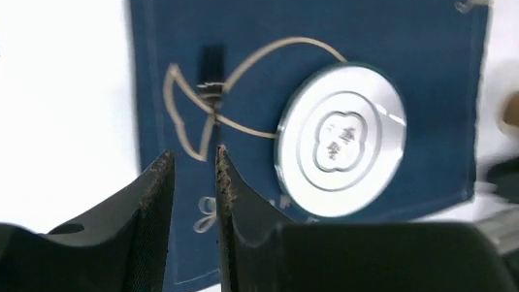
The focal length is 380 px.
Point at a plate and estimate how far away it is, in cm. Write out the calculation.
Location: (342, 123)
Opposite edges: (305, 210), (375, 71)
Span in the image = √((375 - 305)² + (210 - 71)²) = 156 px
True span ≈ 17.3 cm
Depth = focal length × true span / span in the image = 380 × 17.3 / 156 = 42.1 cm
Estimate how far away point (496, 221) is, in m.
0.579
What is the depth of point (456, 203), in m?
0.535
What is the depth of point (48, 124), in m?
0.323
